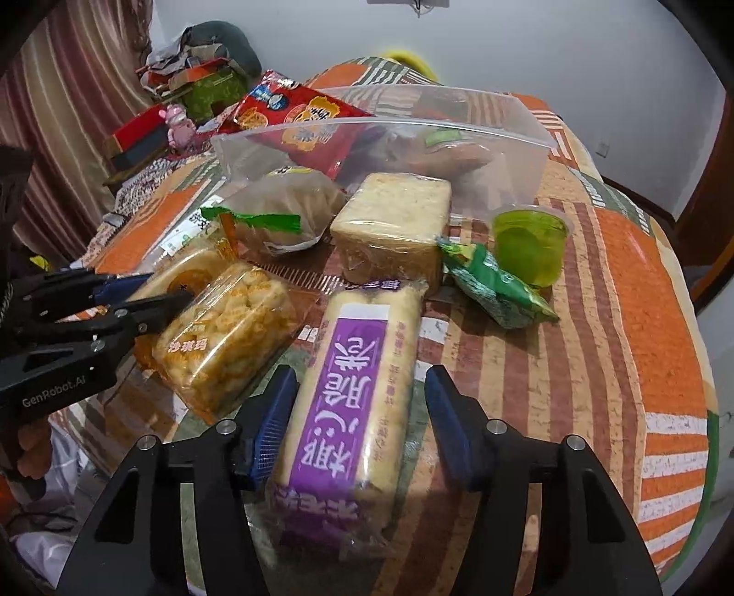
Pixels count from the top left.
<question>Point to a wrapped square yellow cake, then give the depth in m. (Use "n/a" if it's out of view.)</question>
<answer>(394, 224), 0.136m</answer>
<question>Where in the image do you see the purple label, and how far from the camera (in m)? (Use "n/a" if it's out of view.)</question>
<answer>(353, 389), 0.097m</answer>
